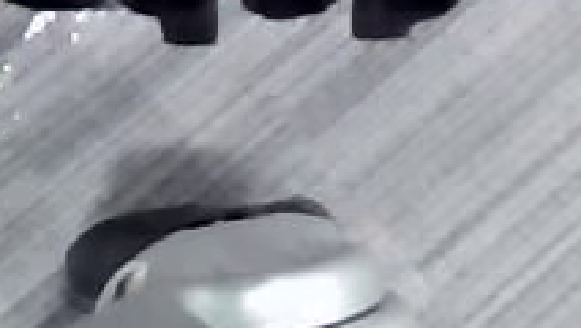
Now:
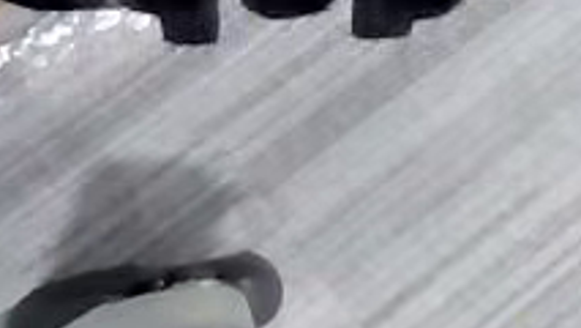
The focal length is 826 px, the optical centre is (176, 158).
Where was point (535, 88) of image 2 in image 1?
out of view
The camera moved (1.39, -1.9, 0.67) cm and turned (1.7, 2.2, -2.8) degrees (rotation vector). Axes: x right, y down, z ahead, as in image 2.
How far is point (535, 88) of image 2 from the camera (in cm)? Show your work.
Match in image 1: out of view, so can't triangulate
Depth by eye ≈ 63.5 cm
